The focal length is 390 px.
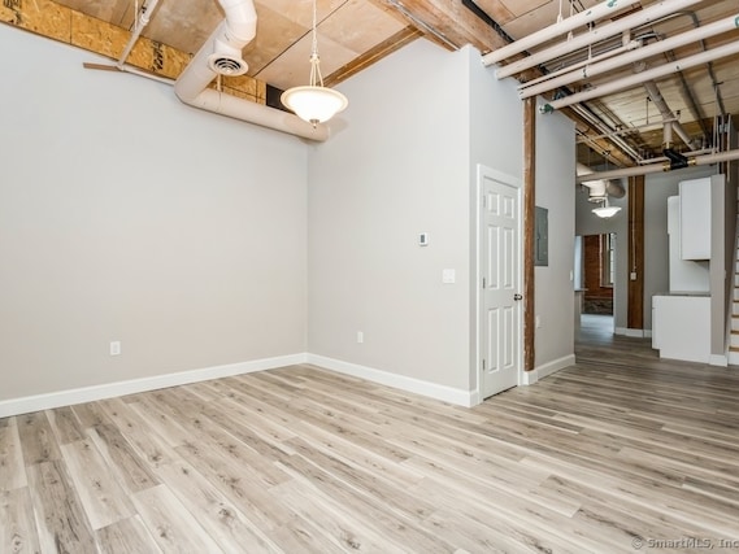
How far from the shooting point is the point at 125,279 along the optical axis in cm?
393

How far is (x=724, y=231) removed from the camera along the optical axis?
17.6 feet

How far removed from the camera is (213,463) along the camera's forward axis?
8.16ft

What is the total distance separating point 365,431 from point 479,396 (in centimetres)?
125

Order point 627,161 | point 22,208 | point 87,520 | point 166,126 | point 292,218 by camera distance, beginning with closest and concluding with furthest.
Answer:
1. point 87,520
2. point 22,208
3. point 166,126
4. point 292,218
5. point 627,161

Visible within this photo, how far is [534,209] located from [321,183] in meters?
2.64

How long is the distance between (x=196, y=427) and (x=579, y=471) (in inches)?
107

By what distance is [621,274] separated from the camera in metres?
8.33

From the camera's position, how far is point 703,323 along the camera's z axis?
5.35m

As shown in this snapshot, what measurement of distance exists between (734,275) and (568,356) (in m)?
3.62

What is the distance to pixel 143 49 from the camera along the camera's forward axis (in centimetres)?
405

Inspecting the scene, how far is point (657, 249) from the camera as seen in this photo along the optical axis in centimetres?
790

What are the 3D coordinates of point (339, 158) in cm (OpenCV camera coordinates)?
(-37, -147, 490)

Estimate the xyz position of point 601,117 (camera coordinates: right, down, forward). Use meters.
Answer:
(3.36, -2.31, 5.67)

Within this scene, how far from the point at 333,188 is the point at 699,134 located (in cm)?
638

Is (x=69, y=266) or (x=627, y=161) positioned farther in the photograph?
(x=627, y=161)

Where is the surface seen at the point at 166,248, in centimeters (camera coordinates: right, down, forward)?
(-215, -30, 419)

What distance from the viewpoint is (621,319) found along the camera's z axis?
8.17 metres

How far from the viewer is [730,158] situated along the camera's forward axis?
5237 millimetres

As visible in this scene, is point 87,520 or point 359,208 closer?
point 87,520

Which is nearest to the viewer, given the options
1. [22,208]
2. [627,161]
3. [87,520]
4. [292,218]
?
[87,520]

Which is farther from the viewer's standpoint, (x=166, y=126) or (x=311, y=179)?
(x=311, y=179)

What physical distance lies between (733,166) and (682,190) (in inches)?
47.4
